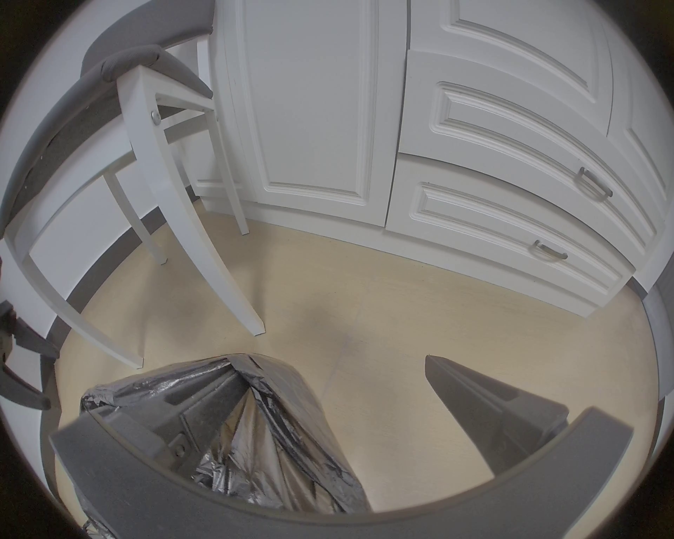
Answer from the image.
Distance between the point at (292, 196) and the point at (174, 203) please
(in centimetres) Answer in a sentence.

The direct distance between the point at (292, 196) and the point at (174, 203) works out to 36.4 centimetres.

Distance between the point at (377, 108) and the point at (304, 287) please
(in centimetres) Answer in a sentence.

The direct distance between the point at (377, 108) and the point at (304, 287) works out to 39.5 centimetres.

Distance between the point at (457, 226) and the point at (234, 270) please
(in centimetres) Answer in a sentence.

The direct distance between the point at (457, 226) and the point at (234, 270) works out to 56.2 centimetres.

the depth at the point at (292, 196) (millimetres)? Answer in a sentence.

From the lens, the point at (292, 196) is about 467 millimetres away.

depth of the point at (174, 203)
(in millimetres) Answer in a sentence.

The range from the camera to the point at (174, 203) is 131 millimetres.

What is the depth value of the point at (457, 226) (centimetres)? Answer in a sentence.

The point at (457, 226) has a depth from the camera of 34.8 centimetres.

